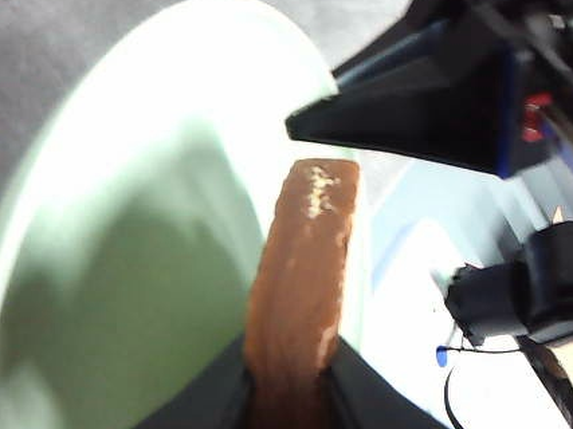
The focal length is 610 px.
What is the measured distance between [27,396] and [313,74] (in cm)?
15.2

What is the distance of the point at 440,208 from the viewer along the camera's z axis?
0.58 meters

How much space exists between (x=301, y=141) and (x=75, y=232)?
0.368 ft

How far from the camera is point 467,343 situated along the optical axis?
53.0 centimetres

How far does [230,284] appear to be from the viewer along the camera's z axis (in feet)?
0.72

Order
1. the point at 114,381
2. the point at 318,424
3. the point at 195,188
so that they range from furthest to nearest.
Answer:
the point at 195,188 → the point at 114,381 → the point at 318,424

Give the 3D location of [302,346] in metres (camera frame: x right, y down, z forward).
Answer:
(0.003, 0.022, 0.100)

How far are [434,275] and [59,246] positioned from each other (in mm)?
423

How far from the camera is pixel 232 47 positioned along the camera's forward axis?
0.20m

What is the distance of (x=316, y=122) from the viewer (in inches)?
9.29

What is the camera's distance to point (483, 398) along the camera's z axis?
1.722ft

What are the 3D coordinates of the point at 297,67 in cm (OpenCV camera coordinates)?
(0.4, -5.5, 23.0)

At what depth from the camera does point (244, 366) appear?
10.6cm

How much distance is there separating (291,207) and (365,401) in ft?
0.14

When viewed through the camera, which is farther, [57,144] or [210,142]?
[210,142]

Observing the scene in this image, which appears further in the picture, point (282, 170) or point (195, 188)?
point (282, 170)

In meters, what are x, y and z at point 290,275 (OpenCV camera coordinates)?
(0.001, 0.011, 0.107)

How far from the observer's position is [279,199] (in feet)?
0.41

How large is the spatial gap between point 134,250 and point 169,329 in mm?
30

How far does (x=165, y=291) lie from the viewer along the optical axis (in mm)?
195

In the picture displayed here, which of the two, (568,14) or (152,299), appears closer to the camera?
(152,299)

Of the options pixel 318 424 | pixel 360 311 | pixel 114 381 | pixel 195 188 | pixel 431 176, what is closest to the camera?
pixel 318 424

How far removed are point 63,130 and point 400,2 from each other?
548mm
